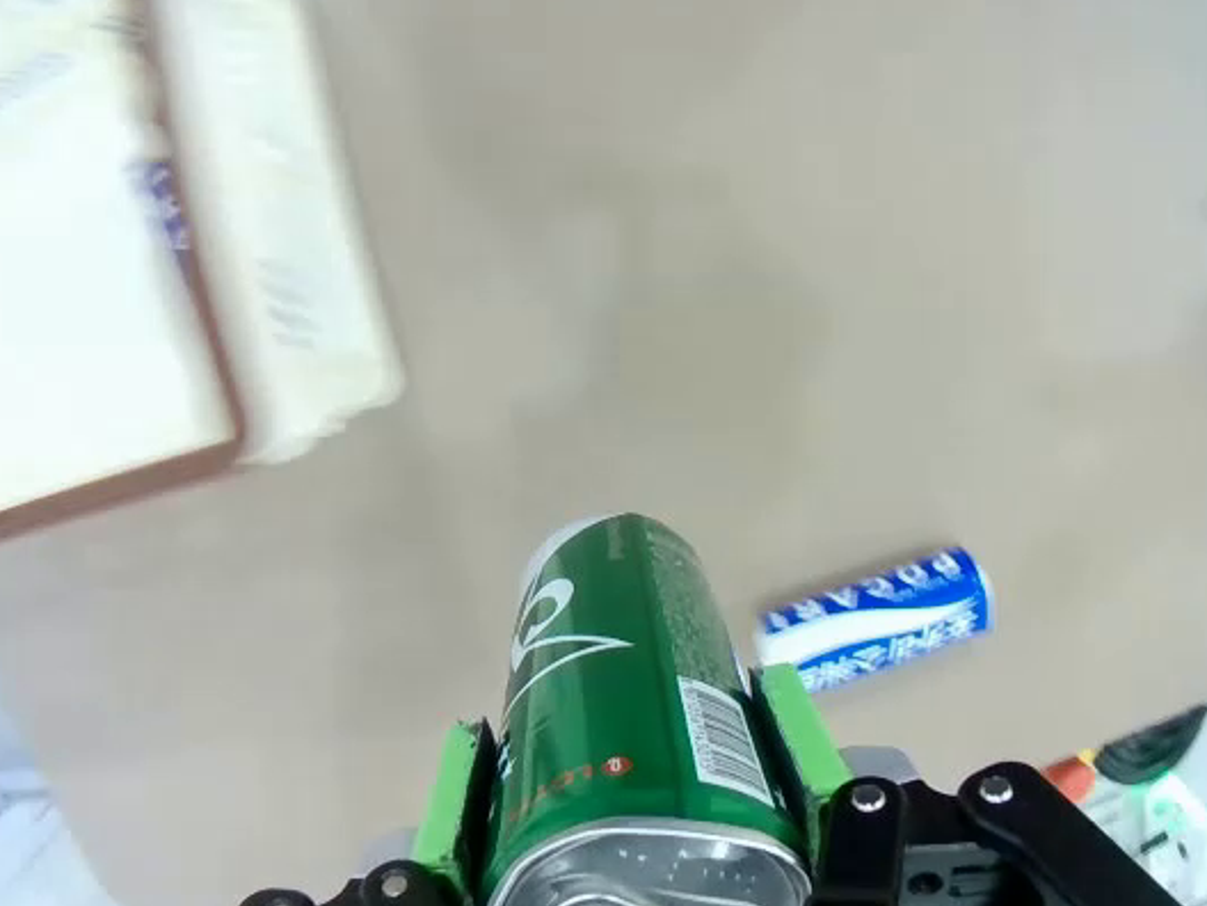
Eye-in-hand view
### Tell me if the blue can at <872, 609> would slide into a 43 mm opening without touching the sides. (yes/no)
No

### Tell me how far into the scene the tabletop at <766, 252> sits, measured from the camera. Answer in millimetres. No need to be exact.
429

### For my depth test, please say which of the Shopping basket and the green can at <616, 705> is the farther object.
Shopping basket

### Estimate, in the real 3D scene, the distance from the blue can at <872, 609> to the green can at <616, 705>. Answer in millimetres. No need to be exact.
359

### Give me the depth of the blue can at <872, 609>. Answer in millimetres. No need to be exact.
444

